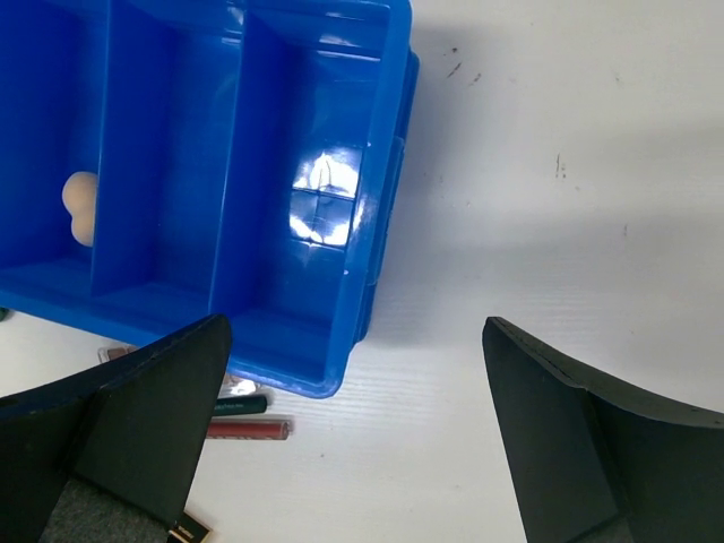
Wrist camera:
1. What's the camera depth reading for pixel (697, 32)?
238 millimeters
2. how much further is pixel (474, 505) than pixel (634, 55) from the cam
65 millimeters
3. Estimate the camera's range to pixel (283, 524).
346 millimeters
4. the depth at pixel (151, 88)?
282 millimeters
